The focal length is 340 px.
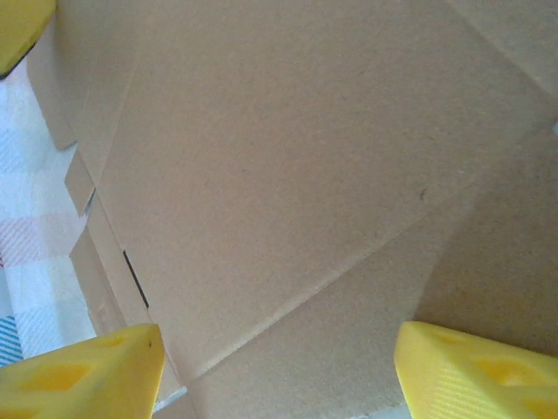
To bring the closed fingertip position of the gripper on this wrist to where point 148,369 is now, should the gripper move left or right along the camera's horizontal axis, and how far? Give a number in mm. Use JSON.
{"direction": "left", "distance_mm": 33}

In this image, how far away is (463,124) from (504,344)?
0.161 ft

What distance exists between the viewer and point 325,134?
10.0 centimetres

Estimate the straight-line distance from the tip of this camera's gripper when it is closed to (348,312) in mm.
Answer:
23

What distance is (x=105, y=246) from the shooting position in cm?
23.3

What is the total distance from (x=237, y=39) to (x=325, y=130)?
0.049 metres

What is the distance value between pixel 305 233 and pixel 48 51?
0.263m

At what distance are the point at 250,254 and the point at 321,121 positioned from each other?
0.057 metres

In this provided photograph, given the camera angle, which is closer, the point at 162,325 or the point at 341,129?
the point at 341,129

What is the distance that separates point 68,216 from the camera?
282 millimetres

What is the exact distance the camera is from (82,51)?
0.695 ft

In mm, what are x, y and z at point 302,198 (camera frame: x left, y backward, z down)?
(-9, -110, -4)

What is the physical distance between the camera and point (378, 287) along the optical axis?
95mm

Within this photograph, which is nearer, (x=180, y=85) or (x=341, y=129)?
(x=341, y=129)

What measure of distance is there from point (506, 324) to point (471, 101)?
50 millimetres

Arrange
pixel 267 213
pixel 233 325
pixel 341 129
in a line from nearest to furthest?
1. pixel 341 129
2. pixel 267 213
3. pixel 233 325

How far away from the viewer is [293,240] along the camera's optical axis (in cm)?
11.4

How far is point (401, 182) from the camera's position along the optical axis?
8.6 centimetres

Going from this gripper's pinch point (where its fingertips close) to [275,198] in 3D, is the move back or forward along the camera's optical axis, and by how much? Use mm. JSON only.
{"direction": "forward", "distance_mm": 25}

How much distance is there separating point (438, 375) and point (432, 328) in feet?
0.043

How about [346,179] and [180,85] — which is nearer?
[346,179]

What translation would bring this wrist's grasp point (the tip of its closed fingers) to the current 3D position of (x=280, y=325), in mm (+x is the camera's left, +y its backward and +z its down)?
(0, -31, 6)

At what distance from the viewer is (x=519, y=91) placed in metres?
0.067

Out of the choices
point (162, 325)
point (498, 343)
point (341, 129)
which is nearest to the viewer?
point (498, 343)

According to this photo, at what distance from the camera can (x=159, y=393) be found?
207 millimetres

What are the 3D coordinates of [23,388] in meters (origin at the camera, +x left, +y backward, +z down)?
(0.046, -0.062, 0.033)

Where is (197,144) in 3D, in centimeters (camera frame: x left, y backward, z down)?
(3.2, -14.4, -2.8)
